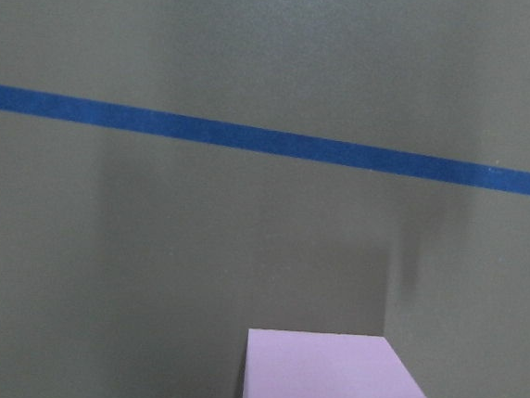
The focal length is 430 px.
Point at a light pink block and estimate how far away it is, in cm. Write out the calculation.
Pixel: (294, 366)
Endpoints: (246, 366), (404, 366)
Size in the image = 404 - 246 = 158 px
Real size ≈ 6.1 cm
Distance from the camera = focal length · real size / size in the image = 430 · 6.1 / 158 = 16.6 cm
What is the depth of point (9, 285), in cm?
17.8
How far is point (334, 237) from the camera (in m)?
0.188
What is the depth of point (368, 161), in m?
0.186
